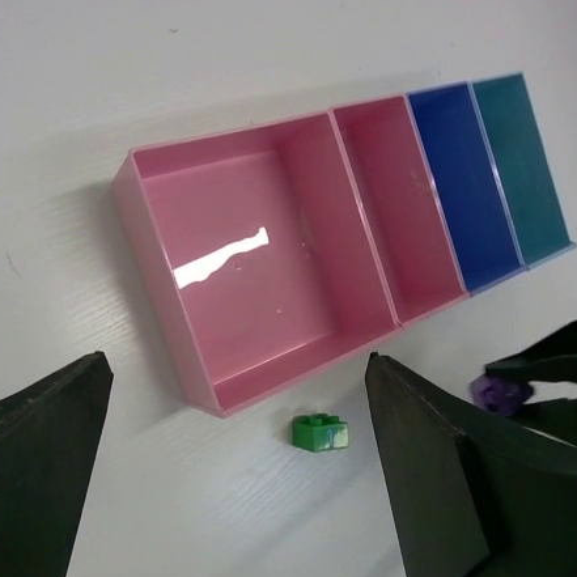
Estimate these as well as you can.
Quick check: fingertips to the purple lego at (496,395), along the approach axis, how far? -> approximately 10.8 centimetres
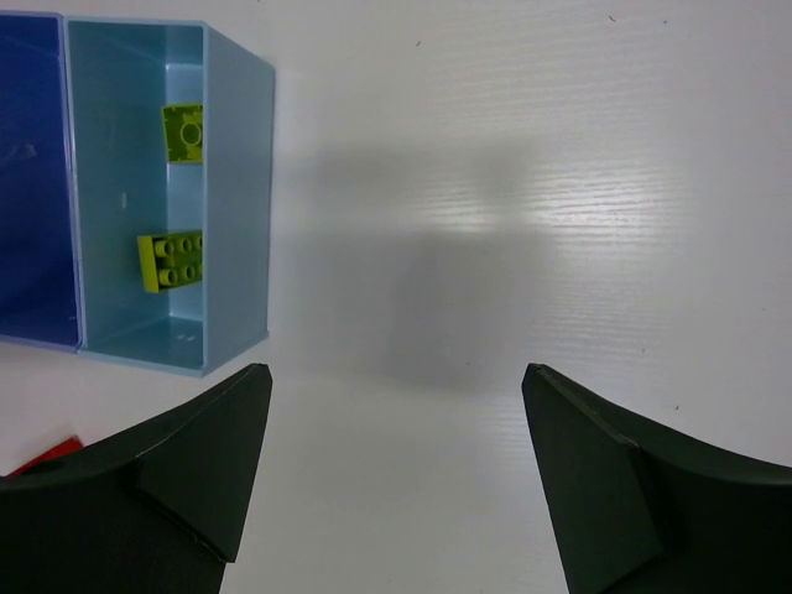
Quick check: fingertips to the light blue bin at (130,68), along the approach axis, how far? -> approximately 18.9 centimetres
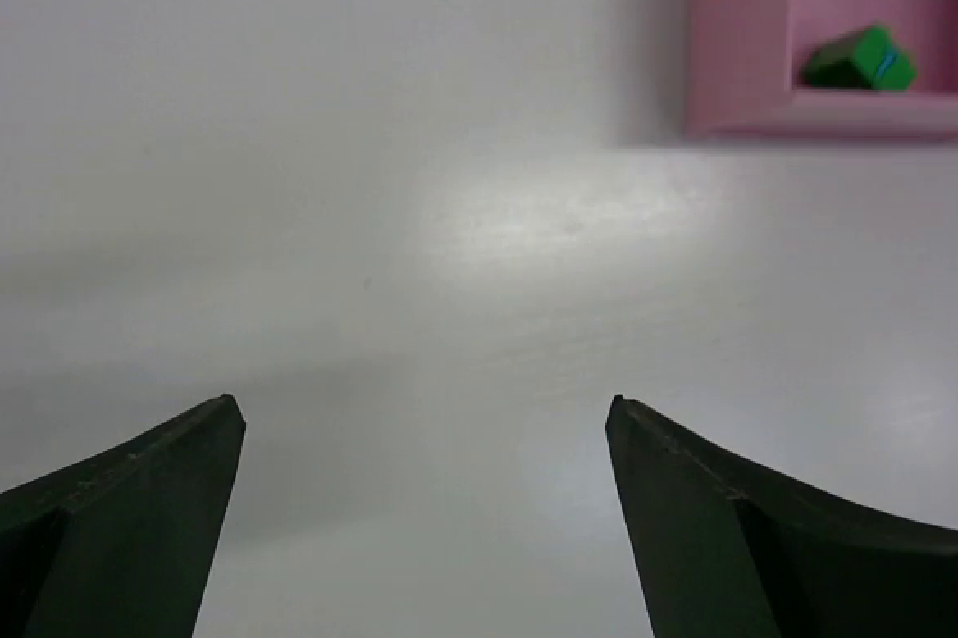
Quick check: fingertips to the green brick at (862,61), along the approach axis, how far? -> approximately 18.6 centimetres
